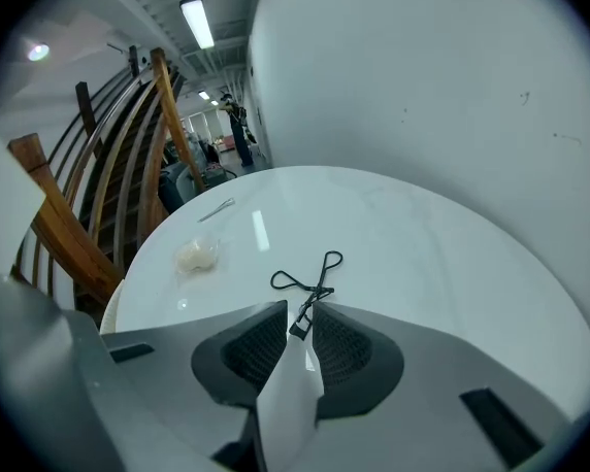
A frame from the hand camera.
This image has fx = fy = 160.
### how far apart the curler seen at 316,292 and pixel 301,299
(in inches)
0.6

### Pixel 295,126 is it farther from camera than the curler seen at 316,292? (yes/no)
yes

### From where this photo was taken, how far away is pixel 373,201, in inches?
9.4

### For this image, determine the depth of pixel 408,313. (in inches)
4.4

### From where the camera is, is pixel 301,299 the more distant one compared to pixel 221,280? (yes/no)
no

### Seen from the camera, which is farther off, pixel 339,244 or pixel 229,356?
pixel 339,244

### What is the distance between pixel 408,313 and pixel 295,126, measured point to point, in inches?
46.0

